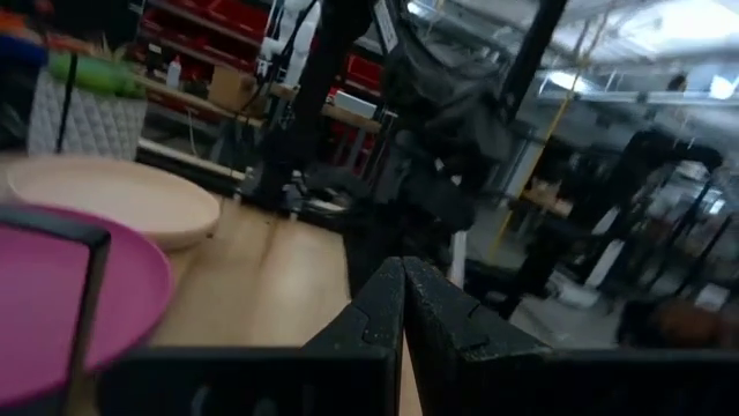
Ranking the spot at x=178, y=243 and the spot at x=584, y=272 by distance from the camera, which comes out farther? The spot at x=584, y=272
Which is further off, the spot at x=464, y=347 or the spot at x=196, y=106? The spot at x=196, y=106
Am I right that the spot at x=111, y=124 is closer to the camera than the spot at x=565, y=75, or not? (Y/N) Y
How far is it from the spot at x=584, y=272 over to the spot at x=565, y=75? About 7.8 feet
Let me know the depth of the spot at x=189, y=138. About 11.0 feet
Report the point-to-point distance between the spot at x=111, y=124 and the spot at x=196, y=106. About 8.2 feet
